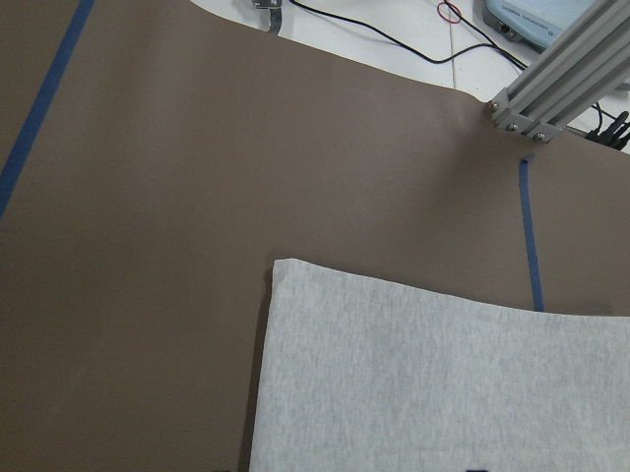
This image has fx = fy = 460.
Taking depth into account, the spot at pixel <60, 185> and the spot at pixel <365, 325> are 0.220 m apart.
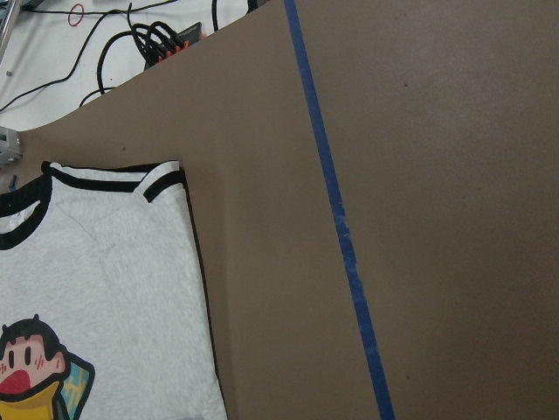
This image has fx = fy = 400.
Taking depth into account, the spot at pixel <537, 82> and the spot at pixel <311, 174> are 0.173 m apart.
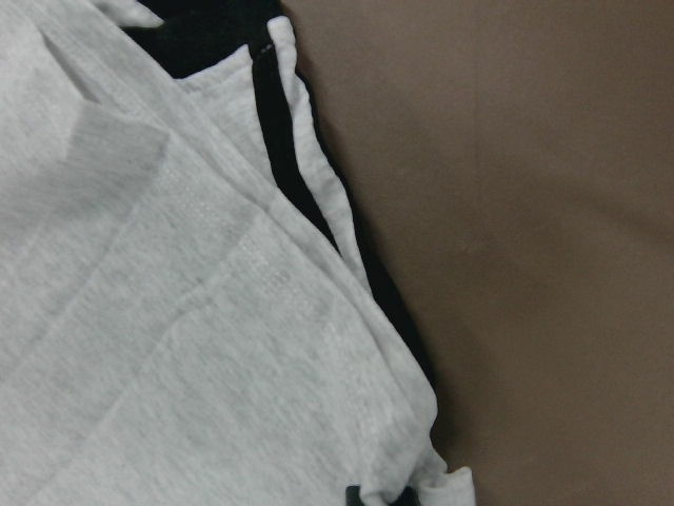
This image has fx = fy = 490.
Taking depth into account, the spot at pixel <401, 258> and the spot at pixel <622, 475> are 0.107 m apart.
